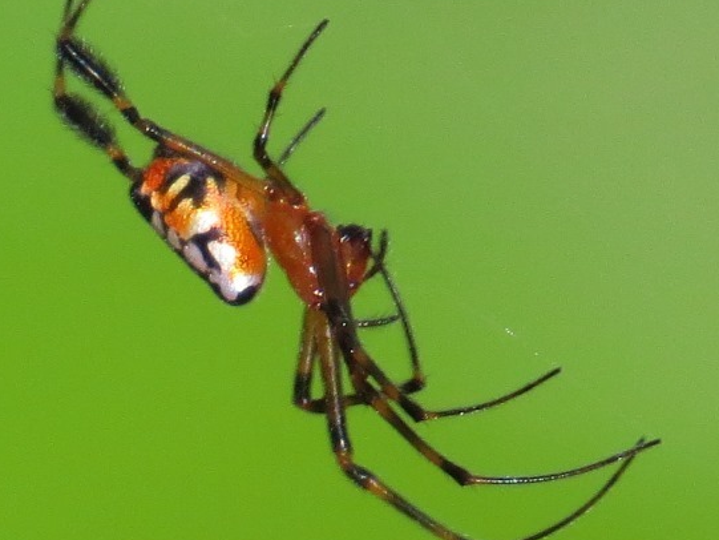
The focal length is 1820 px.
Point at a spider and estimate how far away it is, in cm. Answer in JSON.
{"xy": [308, 258], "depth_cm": 6.4}
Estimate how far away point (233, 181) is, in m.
0.06
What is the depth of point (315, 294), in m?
0.07
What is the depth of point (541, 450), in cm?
8.9
